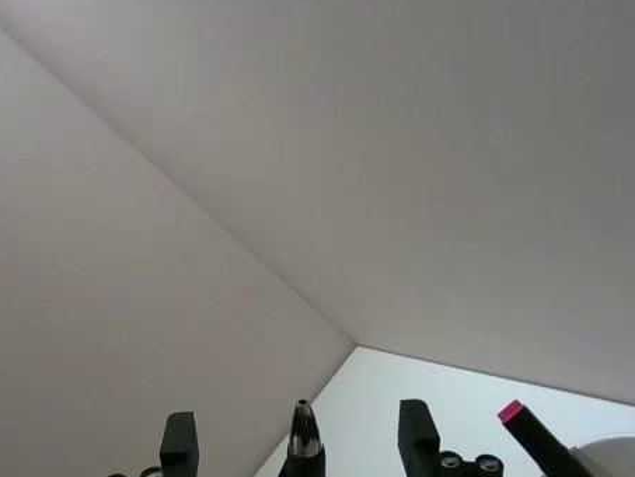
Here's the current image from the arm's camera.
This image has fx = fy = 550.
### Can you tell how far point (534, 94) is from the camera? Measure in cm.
22.9cm or so.

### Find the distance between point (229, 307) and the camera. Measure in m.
About 0.859m.

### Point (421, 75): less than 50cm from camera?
Yep

